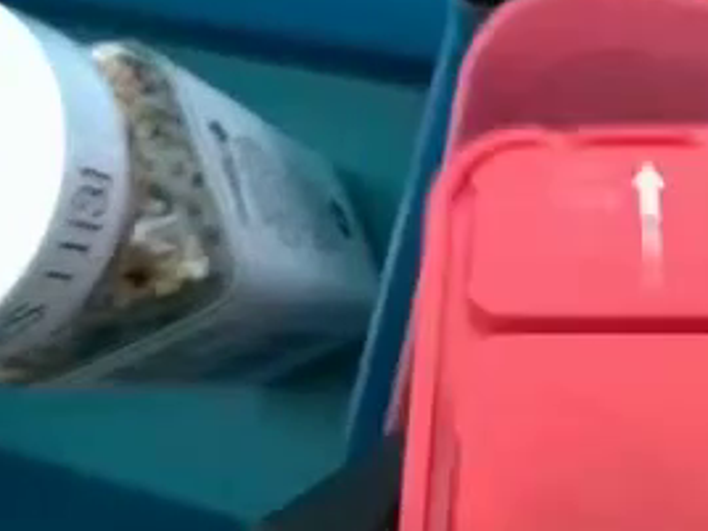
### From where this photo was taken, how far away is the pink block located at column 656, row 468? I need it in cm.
7.0 centimeters.

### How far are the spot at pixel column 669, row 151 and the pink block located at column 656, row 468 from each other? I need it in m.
0.034 meters.

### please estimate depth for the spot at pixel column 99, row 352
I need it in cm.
14.1 centimeters.

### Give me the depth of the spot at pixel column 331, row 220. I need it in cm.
18.8 centimeters.

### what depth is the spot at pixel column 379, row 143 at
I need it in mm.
212 millimeters.

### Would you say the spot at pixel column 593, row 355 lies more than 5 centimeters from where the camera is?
Yes.

